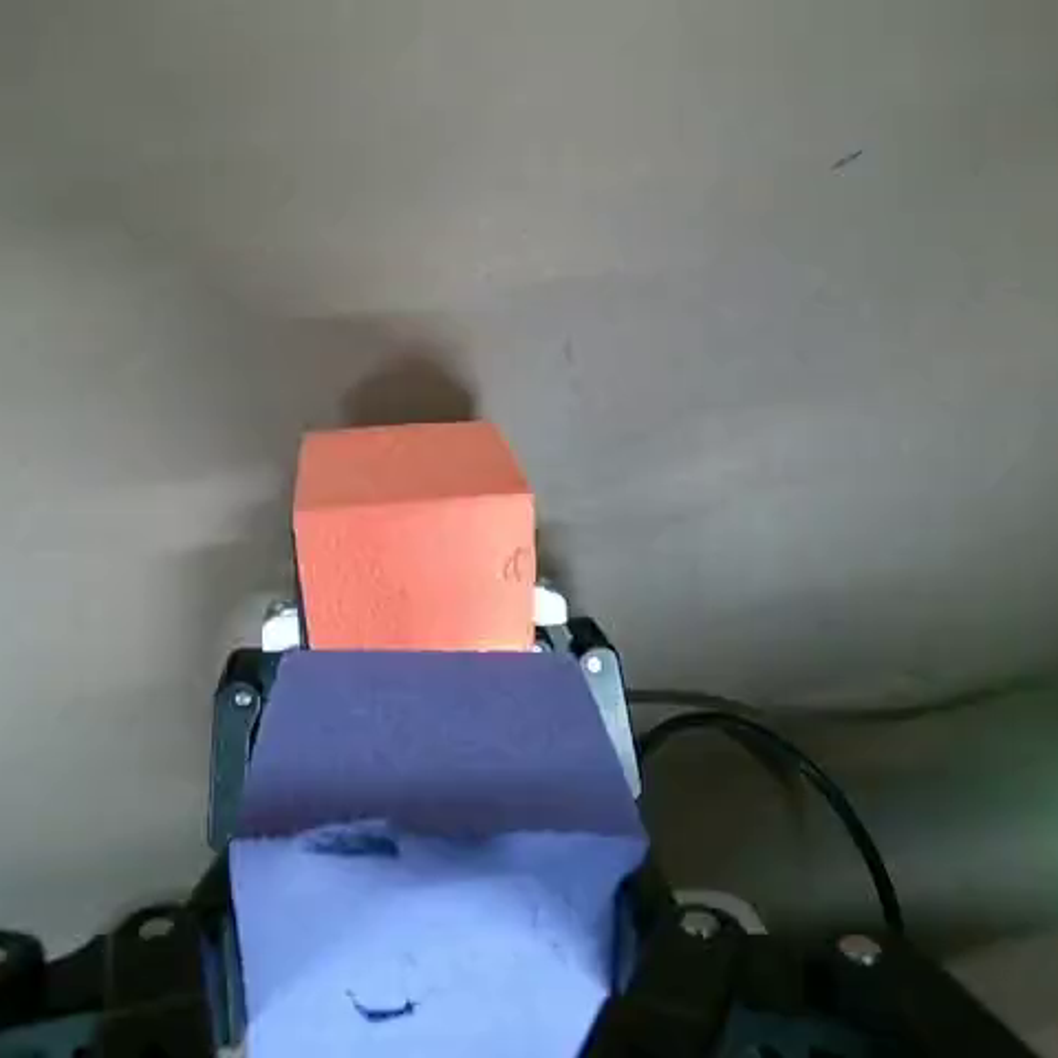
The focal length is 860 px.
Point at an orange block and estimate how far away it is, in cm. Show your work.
Pixel: (408, 543)
Edges: (297, 544), (535, 534)
Span in the image = √((535 - 297)² + (544 - 534)²) = 238 px
Real span ≈ 5.4 cm
Depth = focal length · real span / span in the image = 860 · 5.4 / 238 = 19.5 cm
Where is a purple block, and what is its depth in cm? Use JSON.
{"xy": [426, 836], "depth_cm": 11.8}
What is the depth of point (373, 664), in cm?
15.8
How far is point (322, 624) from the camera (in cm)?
19.8
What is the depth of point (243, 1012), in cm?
12.1
